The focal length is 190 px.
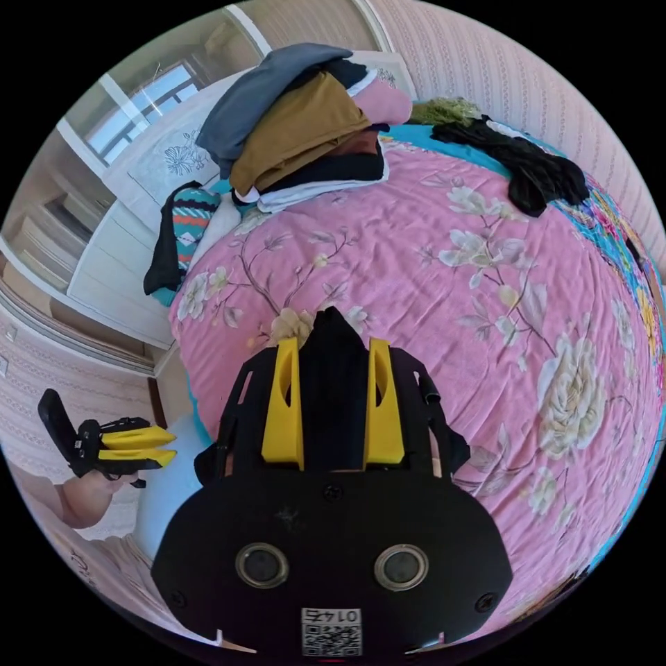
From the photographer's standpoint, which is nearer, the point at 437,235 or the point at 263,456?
the point at 263,456

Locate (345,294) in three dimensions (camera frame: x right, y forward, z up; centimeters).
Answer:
(1.7, 27.3, 6.4)

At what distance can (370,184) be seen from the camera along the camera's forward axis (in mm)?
358

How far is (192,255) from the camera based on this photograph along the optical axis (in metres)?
0.413

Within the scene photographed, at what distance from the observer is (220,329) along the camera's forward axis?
1.070 feet

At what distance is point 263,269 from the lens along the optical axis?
33.9 centimetres

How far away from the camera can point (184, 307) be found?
0.389m

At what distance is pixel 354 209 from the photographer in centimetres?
33.5

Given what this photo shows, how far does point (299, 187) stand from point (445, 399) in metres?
0.487

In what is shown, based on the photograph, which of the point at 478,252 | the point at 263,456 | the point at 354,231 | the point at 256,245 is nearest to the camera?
the point at 263,456

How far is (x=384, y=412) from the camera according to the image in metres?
0.072

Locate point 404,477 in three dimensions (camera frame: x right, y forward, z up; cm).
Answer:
(2.1, 4.6, -4.1)

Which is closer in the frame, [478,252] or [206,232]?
[478,252]

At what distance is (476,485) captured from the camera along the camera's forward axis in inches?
5.92

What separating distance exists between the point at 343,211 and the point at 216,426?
0.464m

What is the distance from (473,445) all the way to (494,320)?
166 mm

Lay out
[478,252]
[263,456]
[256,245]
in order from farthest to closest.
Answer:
1. [256,245]
2. [478,252]
3. [263,456]

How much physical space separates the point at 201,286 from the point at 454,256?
1.680ft

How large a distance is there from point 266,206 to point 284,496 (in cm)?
53.3

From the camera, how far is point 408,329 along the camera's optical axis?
0.238 metres

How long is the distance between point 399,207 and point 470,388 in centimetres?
33.6

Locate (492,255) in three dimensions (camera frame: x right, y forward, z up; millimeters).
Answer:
(259, 236, 135)
